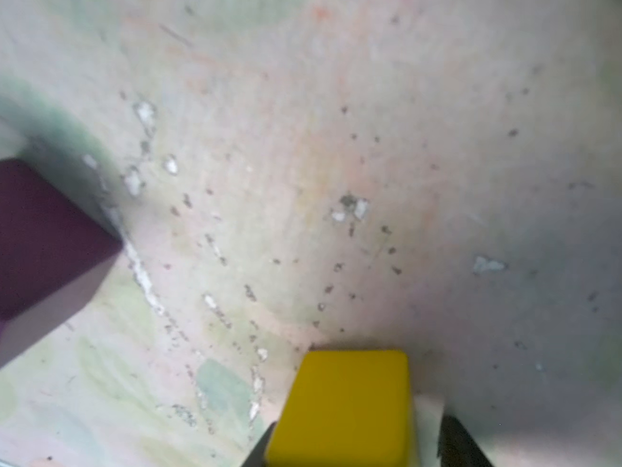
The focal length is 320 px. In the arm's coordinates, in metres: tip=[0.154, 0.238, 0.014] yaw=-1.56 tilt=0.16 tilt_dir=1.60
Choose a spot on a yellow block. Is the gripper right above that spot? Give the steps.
Yellow block: pixel (341, 459)
Going straight down, the gripper lands at: (357, 418)
Gap right in the image ≈ 0.000 m
Gap up in the image ≈ 0.025 m, ignoring height (the point only appears below the landing spot because of the viewpoint)
Image right, in the arm's axes = (cos(yaw), sin(yaw)) = (cos(-1.56), sin(-1.56)) = (0.011, -1.000)
Image up, in the arm's axes = (-sin(yaw), cos(yaw)) = (1.000, 0.011)
Move = gap right · image right + gap up · image up = 0.000 · (0.011, -1.000) + 0.025 · (1.000, 0.011) = (0.025, 0.000) m
Target = tip + move = (0.154, 0.238) + (0.025, 0.000) = (0.179, 0.238) m
Length of the move = √(0.025² + 0.000²) = 0.025 m
Lined up (within 0.02 m)? 0.025 ≥ 0.02, so no
